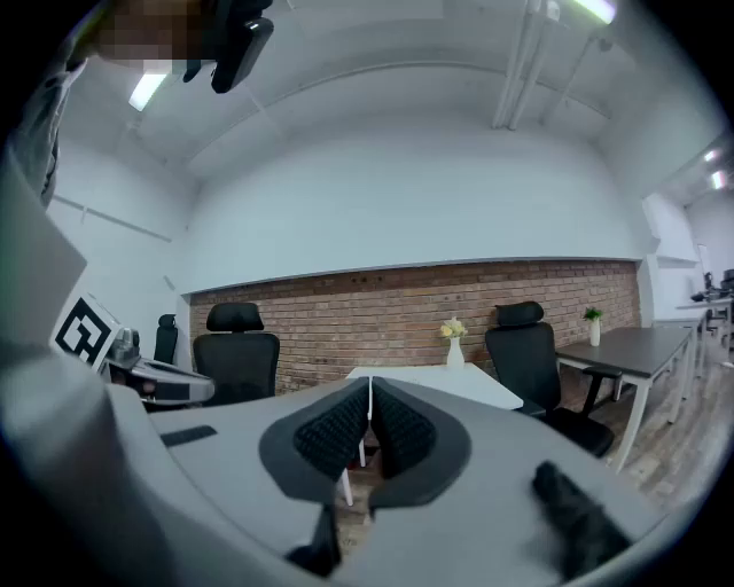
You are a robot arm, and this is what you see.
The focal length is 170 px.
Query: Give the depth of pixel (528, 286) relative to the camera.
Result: Roughly 40.4 in.
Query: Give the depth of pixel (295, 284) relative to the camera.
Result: Roughly 54.8 in.
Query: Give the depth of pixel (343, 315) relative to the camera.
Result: Roughly 50.1 in.
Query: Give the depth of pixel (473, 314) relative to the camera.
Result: Roughly 42.9 in.
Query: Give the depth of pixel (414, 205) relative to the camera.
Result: Roughly 44.5 in.
